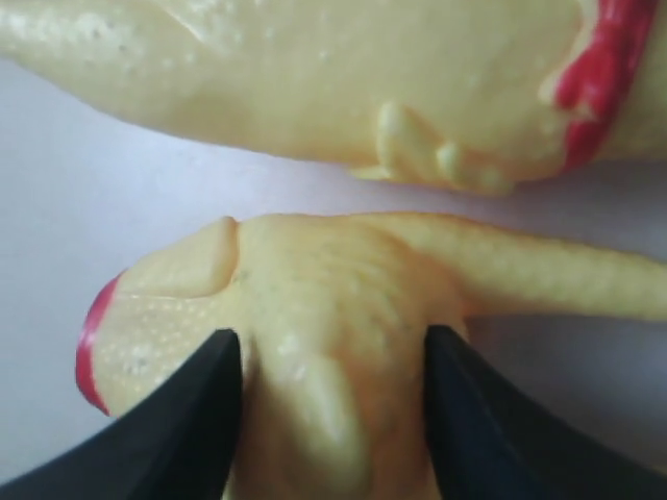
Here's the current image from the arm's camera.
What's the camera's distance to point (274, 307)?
11 centimeters
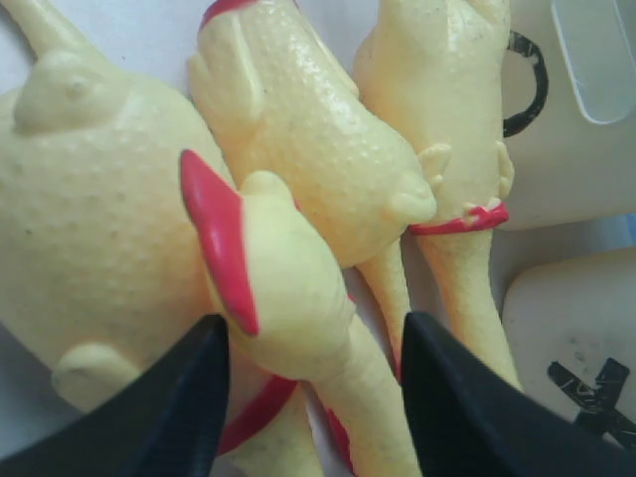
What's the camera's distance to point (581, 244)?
40 centimeters
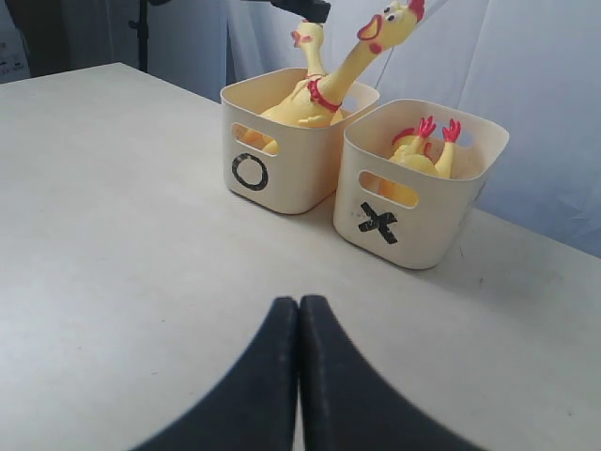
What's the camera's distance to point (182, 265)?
55 centimeters
